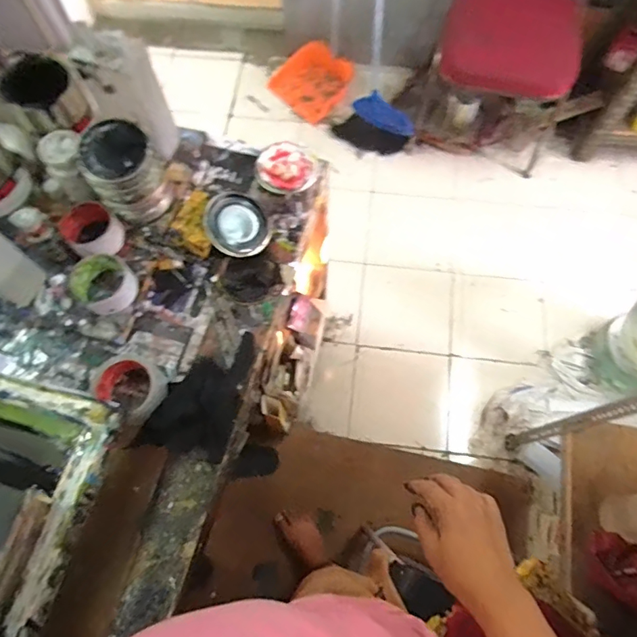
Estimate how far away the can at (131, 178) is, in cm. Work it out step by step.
Edges: (92, 125), (159, 218)
Actual size ≈ 17.2 cm
Apparent size = √((159 - 92)² + (218 - 125)²) = 115 px
Focal length ≈ 490 px
Depth = focal length · actual size / apparent size = 490 · 17.2 / 115 = 73.3 cm
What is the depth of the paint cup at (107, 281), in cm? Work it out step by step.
Edges: (67, 284), (139, 284)
Actual size ≈ 10.9 cm
Apparent size = 139 - 67 = 72 px
Depth = focal length · actual size / apparent size = 490 · 10.9 / 72 = 74.2 cm
